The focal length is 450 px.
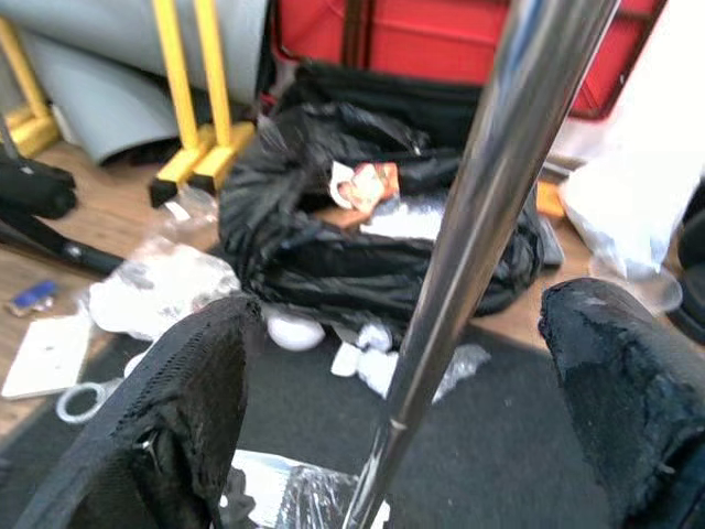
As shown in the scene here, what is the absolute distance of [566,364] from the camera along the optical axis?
0.291ft

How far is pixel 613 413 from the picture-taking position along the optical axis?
0.239 feet

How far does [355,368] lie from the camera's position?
735 mm

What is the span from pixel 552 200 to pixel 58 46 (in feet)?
3.966

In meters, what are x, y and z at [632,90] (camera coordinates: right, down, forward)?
(0.662, -0.402, 1.057)

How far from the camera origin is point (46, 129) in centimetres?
119.2

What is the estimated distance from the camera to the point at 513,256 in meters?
0.665

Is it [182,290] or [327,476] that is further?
[182,290]

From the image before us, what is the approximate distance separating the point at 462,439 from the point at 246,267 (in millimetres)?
421

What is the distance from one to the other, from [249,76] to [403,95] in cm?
41.6

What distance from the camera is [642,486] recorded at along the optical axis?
2.56 inches

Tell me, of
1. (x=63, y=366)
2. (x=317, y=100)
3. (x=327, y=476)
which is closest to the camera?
(x=327, y=476)

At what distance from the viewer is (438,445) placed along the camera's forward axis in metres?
0.664

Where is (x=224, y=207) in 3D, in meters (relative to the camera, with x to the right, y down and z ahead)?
(-0.204, -0.082, 0.702)

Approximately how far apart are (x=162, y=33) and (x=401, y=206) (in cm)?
62.9

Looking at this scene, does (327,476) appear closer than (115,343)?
Yes

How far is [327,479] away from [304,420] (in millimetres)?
137

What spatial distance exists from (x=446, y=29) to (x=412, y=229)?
557 mm

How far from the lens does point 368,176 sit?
0.851m

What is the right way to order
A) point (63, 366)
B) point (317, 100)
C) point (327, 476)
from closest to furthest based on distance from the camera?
point (327, 476), point (63, 366), point (317, 100)

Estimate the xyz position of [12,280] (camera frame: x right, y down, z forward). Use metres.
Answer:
(-0.646, 0.038, 0.840)

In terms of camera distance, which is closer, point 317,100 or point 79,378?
point 79,378

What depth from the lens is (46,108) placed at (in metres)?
1.193
